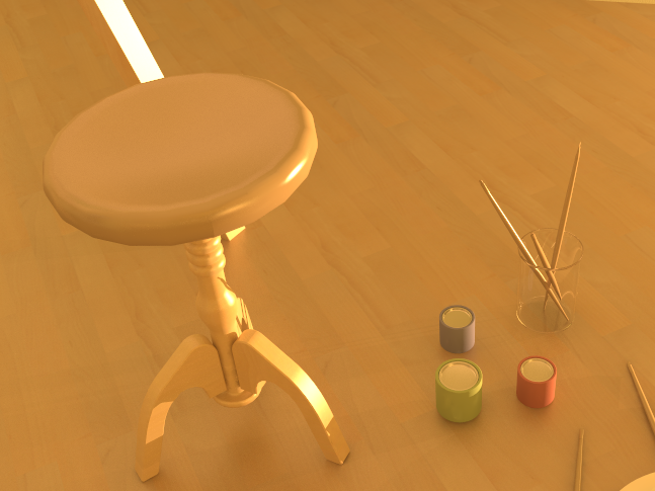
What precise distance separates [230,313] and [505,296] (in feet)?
1.91

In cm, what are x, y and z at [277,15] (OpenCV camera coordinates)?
(-15, -68, 267)

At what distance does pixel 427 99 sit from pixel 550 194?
0.48 m

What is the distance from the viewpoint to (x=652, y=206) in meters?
1.80

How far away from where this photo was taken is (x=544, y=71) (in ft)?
7.41

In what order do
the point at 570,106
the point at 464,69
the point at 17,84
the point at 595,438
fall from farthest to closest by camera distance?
the point at 17,84 > the point at 464,69 > the point at 570,106 > the point at 595,438

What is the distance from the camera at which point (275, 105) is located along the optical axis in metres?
1.17

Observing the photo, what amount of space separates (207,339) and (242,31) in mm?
1481

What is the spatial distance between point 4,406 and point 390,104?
1.15 meters

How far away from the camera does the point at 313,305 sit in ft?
5.48

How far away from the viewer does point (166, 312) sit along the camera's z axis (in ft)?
5.56

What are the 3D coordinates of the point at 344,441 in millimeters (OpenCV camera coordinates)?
(26, 303, 1386)

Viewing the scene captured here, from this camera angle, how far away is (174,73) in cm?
244

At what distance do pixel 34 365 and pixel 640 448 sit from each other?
104 centimetres

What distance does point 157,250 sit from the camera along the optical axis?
1842mm

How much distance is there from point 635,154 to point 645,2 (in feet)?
2.48

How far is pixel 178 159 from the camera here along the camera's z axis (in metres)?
1.13

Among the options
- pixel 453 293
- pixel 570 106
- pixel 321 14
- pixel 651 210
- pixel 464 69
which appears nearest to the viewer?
pixel 453 293

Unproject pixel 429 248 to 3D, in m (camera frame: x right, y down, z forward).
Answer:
(0.20, 0.01, 1.76)

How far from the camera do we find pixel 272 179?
3.39 feet

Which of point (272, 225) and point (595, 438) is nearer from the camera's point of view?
point (595, 438)

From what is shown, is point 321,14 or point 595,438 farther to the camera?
point 321,14

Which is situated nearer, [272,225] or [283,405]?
[283,405]
